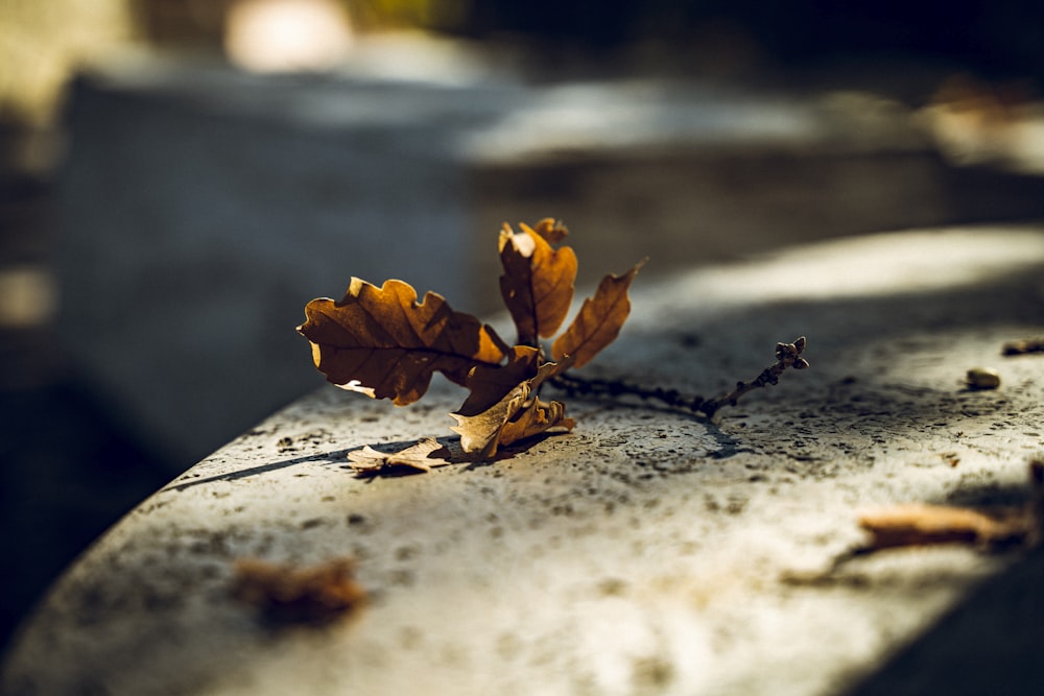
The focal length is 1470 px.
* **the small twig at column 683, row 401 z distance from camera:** 45 centimeters
